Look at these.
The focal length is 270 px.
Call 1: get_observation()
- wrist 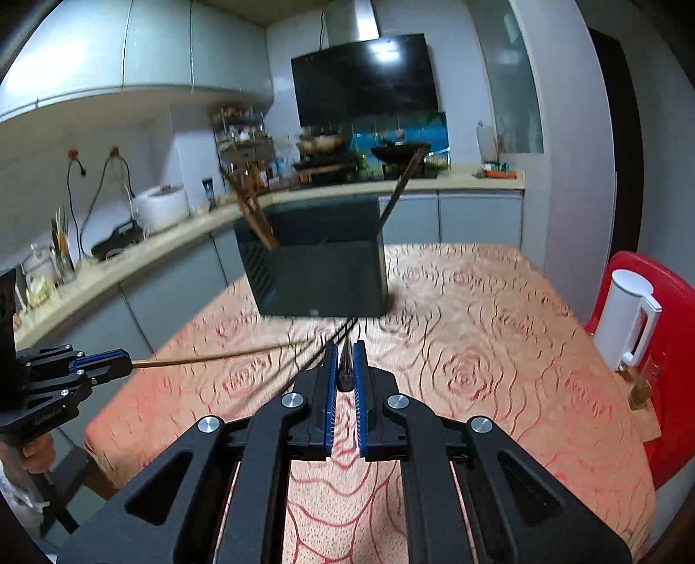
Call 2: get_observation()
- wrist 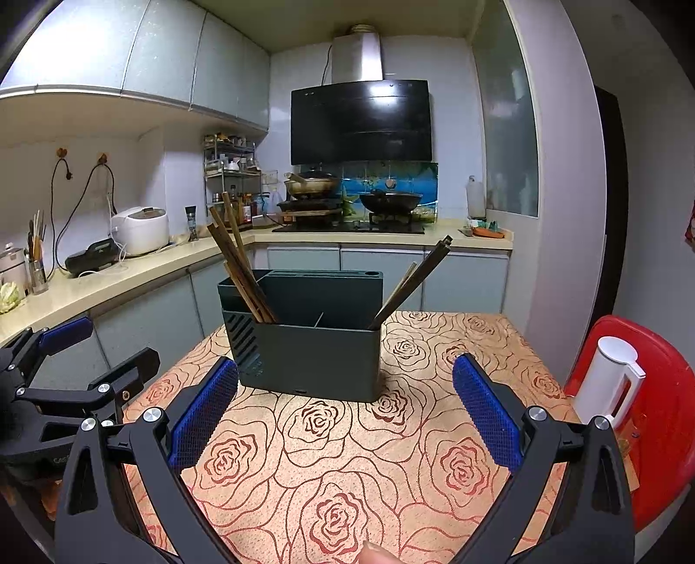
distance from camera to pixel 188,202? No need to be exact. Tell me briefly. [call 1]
Along the camera's viewing axis, pixel 188,202 is 1.13 m out.
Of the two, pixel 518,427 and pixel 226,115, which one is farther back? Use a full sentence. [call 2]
Comparing pixel 226,115 and pixel 518,427, the more distant object is pixel 226,115.
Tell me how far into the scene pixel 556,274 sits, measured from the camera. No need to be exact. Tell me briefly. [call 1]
The z-distance from the camera to pixel 556,274 is 0.75 m.
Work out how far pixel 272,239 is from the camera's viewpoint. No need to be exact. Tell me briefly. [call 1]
The camera depth at pixel 272,239 is 0.36 m.
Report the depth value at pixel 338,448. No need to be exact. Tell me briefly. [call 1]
The range from the camera to pixel 338,448 is 0.20 m.
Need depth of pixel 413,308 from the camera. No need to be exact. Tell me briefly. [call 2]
The distance from the camera to pixel 413,308 is 1.16 m.
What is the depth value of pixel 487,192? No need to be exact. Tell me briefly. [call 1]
The camera depth at pixel 487,192 is 0.96 m.
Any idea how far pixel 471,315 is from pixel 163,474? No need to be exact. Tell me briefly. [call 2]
Going straight from pixel 471,315 to pixel 163,474 covers 0.63 m.
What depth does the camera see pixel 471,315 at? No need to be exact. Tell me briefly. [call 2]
Pixel 471,315 has a depth from the camera of 0.57 m.
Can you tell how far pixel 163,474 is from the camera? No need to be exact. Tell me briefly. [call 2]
The z-distance from the camera to pixel 163,474 is 0.04 m.
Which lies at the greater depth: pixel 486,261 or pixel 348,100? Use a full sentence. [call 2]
When pixel 486,261 and pixel 348,100 are compared by camera distance, the farther is pixel 348,100.
